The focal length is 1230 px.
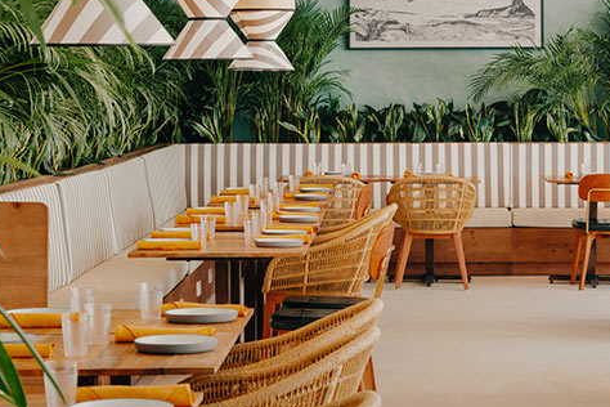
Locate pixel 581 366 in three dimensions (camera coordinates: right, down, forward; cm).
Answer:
(155, 91, 692)

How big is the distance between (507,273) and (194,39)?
204 inches

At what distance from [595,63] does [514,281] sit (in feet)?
9.15

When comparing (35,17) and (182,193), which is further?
(182,193)

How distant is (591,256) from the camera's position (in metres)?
9.90

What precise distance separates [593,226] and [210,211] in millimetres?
3242

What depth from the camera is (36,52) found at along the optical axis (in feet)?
19.6

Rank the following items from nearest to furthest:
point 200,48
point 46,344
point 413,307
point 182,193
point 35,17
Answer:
point 35,17 → point 46,344 → point 200,48 → point 413,307 → point 182,193

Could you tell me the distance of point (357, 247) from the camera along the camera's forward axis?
6.45 meters

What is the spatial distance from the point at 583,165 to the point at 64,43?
281 inches

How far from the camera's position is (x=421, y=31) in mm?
12056

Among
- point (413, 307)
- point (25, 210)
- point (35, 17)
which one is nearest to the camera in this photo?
point (35, 17)

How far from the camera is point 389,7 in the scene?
12055mm

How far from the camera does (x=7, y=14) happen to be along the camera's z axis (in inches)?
224

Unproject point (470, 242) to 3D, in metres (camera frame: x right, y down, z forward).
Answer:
(1.40, 0.33, 10.44)

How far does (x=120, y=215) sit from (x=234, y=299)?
1.01 metres

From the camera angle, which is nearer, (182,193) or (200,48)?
(200,48)

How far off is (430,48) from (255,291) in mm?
6150

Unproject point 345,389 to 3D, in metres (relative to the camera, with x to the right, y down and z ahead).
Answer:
(0.11, 0.50, 3.38)

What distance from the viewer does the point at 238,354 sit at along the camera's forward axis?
4.17 metres

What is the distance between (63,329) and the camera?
3448 millimetres

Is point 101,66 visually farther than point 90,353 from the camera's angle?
Yes

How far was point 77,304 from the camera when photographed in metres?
3.73
